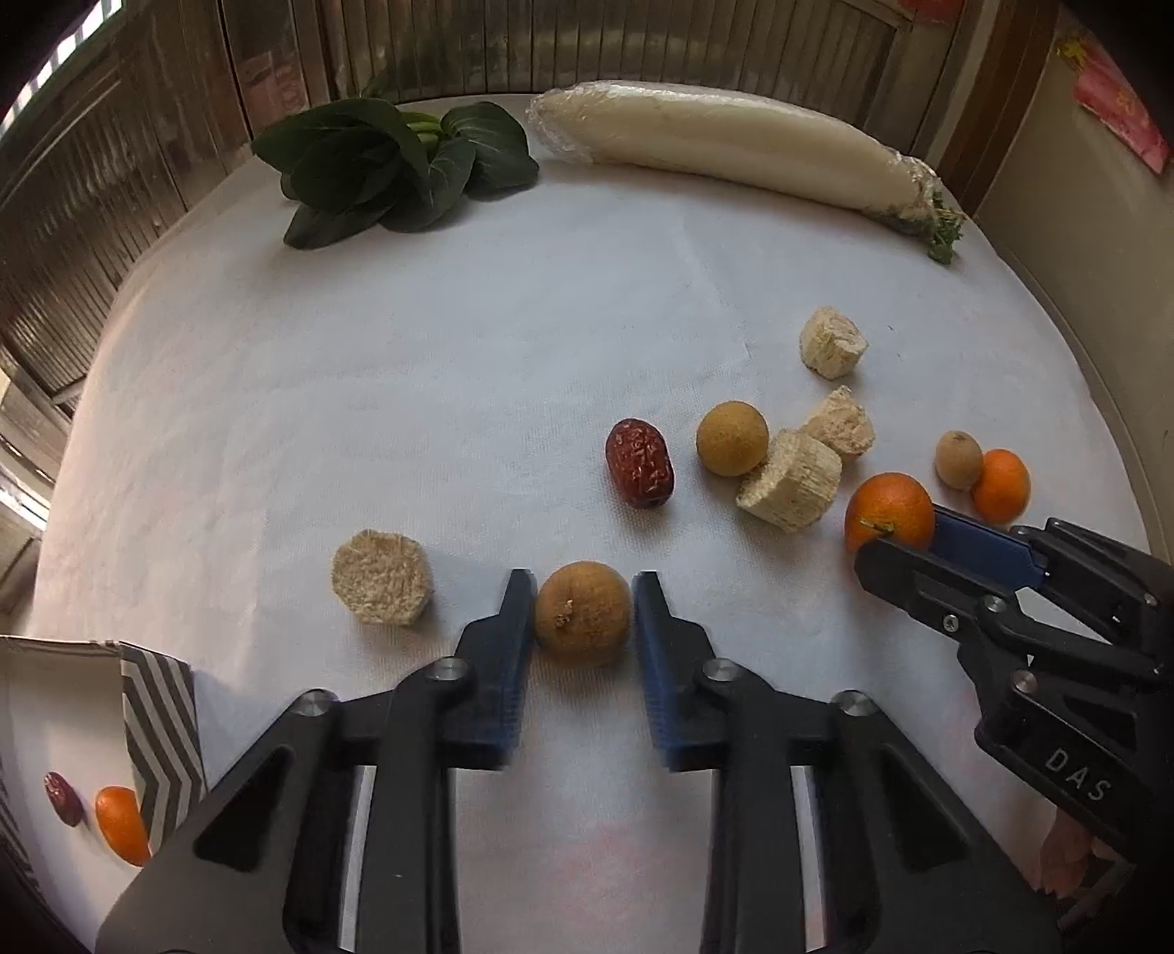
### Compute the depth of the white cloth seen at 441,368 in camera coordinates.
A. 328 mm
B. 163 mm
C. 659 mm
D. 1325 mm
B

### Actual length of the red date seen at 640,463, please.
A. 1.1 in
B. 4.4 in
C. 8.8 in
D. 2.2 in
A

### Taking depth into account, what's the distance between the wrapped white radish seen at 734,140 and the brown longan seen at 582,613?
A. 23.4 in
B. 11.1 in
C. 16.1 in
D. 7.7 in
B

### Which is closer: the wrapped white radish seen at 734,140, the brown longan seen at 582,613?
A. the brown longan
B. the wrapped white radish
A

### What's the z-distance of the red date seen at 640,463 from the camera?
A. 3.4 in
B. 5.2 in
B

